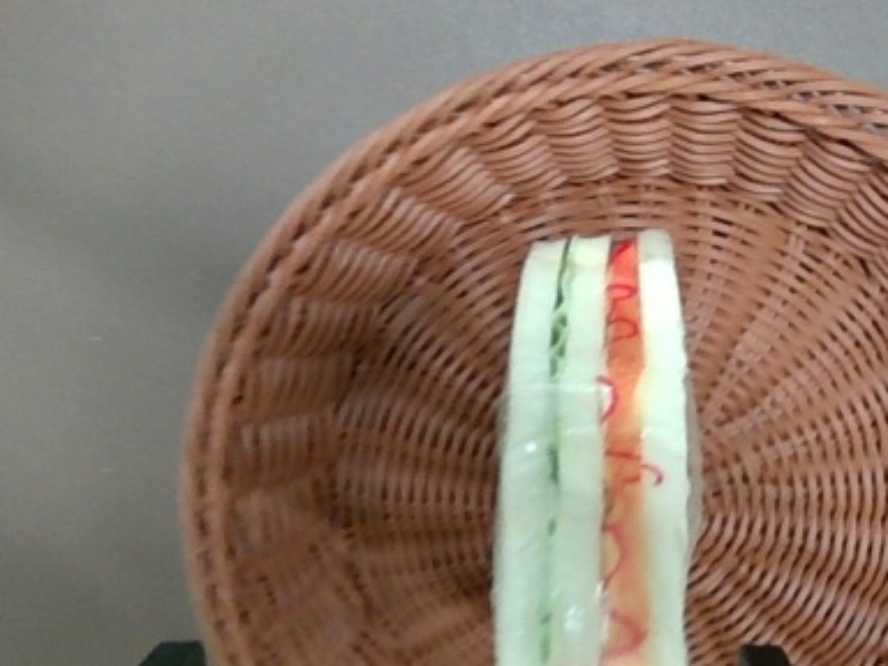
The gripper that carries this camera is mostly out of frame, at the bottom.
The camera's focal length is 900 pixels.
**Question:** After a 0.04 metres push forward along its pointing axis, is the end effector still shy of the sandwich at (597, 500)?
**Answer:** yes

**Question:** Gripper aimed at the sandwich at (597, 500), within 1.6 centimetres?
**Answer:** no

